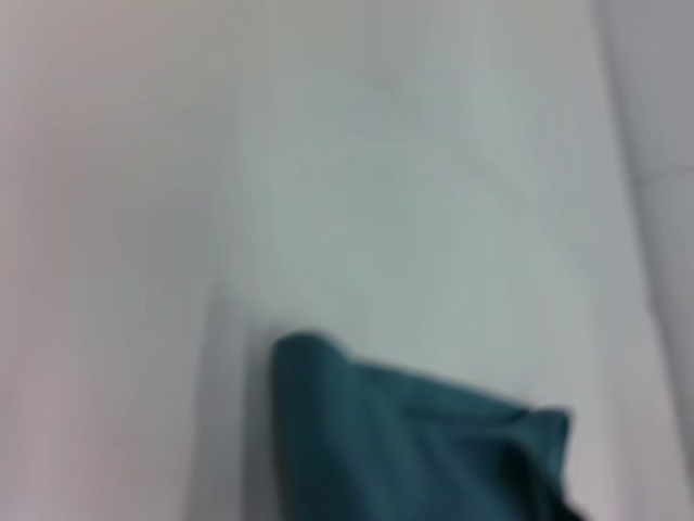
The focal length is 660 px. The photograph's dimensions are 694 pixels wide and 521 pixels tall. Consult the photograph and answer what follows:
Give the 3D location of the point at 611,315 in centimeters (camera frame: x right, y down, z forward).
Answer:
(28.5, 5.3, 70.0)

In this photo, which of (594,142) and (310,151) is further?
(594,142)

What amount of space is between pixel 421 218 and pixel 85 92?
0.233 m

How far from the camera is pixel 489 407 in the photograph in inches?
16.32

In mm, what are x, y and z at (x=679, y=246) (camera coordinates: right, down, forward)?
(456, -24, 897)

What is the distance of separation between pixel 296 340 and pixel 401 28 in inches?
11.16

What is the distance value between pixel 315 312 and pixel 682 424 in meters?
0.689

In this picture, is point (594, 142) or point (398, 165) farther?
point (594, 142)

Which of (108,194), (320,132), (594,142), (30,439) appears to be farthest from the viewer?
(594,142)

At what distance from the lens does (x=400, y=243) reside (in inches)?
15.47

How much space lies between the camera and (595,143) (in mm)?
837

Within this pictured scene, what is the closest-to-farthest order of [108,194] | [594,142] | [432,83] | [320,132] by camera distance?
[108,194] < [320,132] < [432,83] < [594,142]

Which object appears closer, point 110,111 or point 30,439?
point 30,439

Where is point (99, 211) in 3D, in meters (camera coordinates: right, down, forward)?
(-0.086, -0.019, 0.237)

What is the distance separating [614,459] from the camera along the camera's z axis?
588mm

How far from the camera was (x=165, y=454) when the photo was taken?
9.16 inches

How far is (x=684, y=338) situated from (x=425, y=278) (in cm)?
61.1

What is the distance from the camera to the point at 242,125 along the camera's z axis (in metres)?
0.307

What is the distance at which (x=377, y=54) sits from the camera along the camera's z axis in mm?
432

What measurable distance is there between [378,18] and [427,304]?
0.646ft

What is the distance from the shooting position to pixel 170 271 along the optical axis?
0.253 m

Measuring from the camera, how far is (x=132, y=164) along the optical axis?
0.832 feet

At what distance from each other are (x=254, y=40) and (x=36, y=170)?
0.148 meters
